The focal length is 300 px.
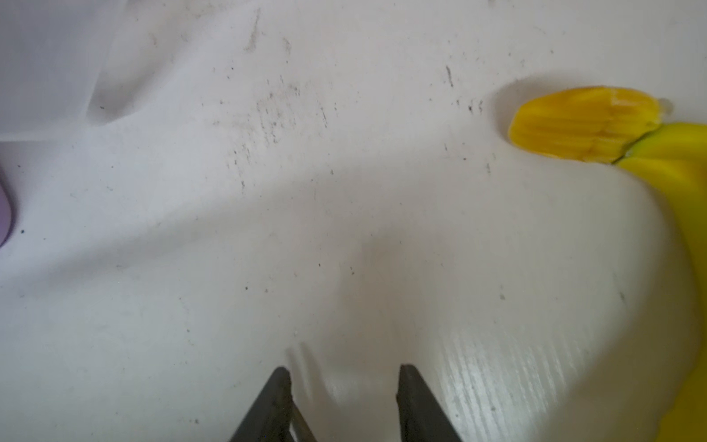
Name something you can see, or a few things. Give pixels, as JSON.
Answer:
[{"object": "yellow banana", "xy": [702, 194]}]

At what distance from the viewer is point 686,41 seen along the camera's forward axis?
0.13 m

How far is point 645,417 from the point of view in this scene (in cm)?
11.8

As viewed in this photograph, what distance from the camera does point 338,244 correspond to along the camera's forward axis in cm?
13.5

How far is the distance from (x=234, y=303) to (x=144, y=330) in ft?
0.15

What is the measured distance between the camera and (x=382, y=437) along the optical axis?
0.424ft

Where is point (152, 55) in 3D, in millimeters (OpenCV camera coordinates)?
(-105, -81, 151)

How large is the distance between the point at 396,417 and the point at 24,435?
0.18 m

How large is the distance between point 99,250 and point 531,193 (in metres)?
0.20

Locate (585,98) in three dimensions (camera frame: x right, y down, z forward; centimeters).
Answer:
(7.4, -3.7, 9.7)

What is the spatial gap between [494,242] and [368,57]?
0.10 meters

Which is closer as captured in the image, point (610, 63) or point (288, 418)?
point (288, 418)

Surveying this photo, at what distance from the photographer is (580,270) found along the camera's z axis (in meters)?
0.12

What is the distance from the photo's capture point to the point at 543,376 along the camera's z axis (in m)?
0.12

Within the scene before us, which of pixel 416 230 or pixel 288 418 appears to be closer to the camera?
pixel 288 418

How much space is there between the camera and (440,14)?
0.14 meters

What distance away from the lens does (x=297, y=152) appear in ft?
0.46
